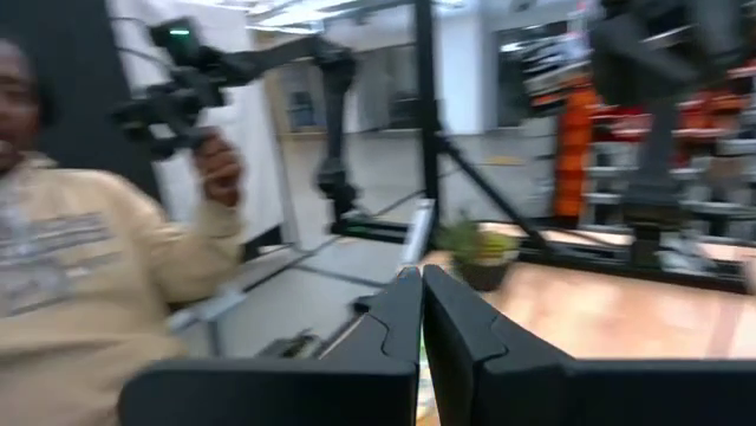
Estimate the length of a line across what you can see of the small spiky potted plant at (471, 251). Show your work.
True size ≈ 11.9 cm
Endpoints: (438, 234), (507, 270)
Size in the image = √((507 - 438)² + (270 - 234)²) = 78 px
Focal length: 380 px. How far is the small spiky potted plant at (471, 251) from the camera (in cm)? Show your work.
Depth = focal length · true size / size in the image = 380 · 11.9 / 78 = 58.0 cm
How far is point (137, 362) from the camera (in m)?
0.54
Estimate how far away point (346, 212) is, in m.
0.85
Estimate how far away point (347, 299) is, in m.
2.00
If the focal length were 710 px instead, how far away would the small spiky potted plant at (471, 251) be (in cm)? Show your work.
Depth = focal length · true size / size in the image = 710 · 11.9 / 78 = 108.3 cm
